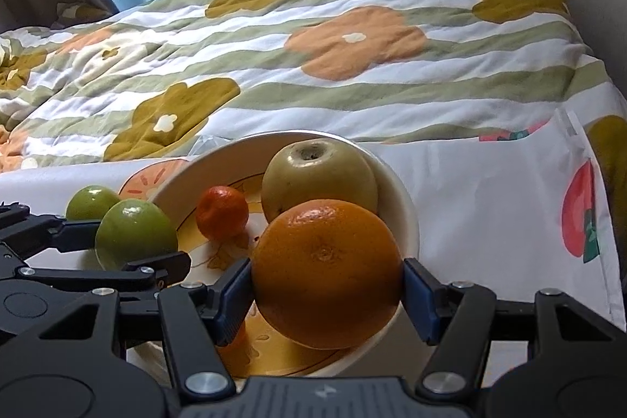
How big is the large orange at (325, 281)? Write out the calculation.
Actual span ≈ 5.0 cm
Edges: (321, 349), (330, 199)
Span in the image = √((330 - 321)² + (349 - 199)²) = 150 px
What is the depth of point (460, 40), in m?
0.739
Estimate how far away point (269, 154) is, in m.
0.317
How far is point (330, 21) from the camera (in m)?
0.876
